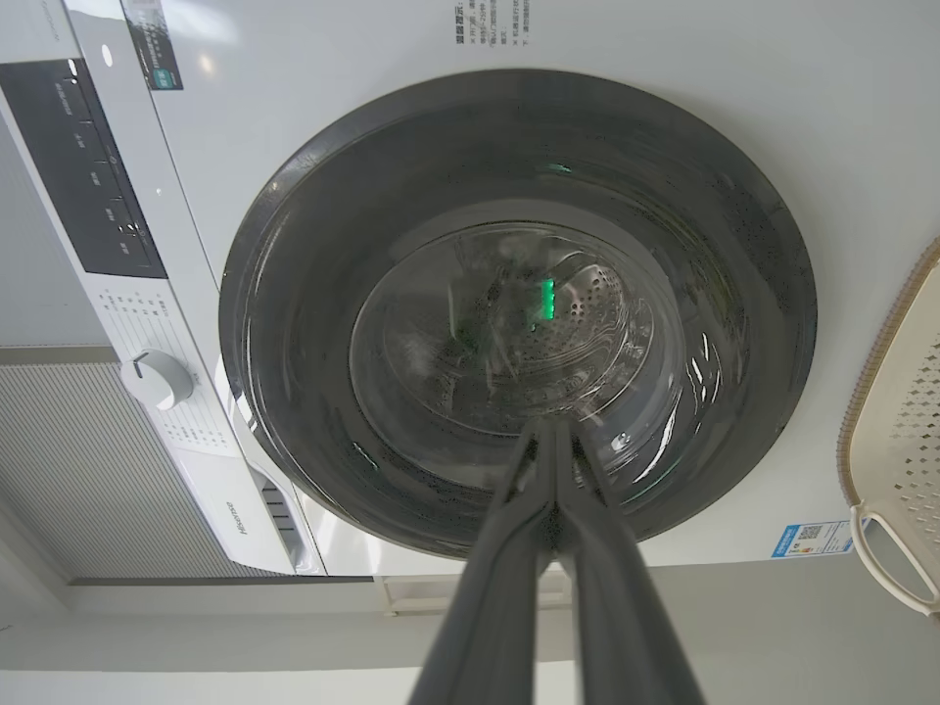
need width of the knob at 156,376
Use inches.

Just about 2.1in.

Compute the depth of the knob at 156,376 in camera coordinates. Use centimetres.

About 40.8cm from the camera.

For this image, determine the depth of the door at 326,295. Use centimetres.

Estimated at 36.3cm.

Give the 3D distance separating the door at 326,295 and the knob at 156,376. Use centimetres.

It comes to 18.7cm.

